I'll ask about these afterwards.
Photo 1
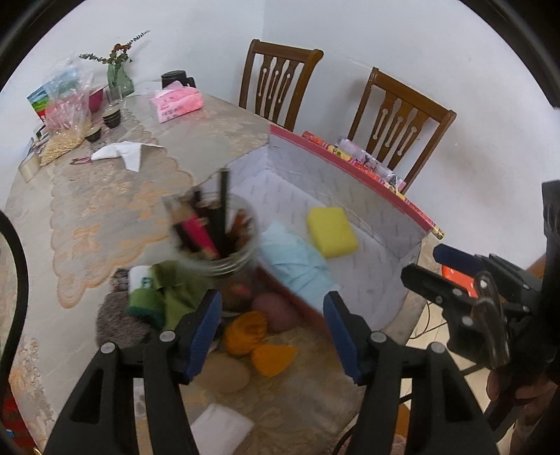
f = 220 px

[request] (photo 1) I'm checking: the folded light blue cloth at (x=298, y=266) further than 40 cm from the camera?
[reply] no
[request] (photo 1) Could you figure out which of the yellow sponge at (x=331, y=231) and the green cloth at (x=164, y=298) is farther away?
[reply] the yellow sponge
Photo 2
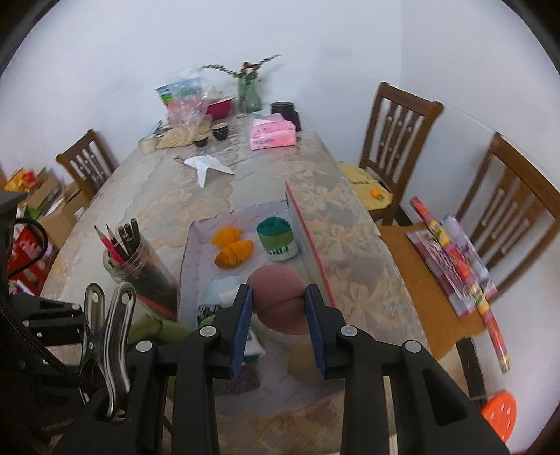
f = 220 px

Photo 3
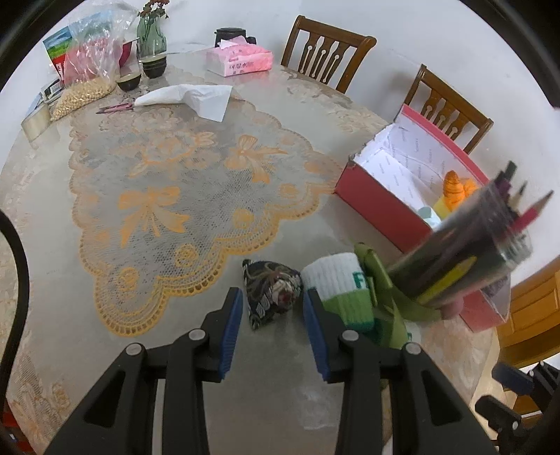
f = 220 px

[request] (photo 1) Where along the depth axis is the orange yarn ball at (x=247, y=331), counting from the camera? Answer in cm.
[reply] about 18.1 cm
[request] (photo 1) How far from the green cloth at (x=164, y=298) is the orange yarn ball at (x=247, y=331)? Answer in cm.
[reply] about 8.5 cm
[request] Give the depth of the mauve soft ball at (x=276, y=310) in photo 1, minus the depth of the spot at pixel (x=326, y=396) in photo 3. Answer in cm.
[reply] 7.5 cm
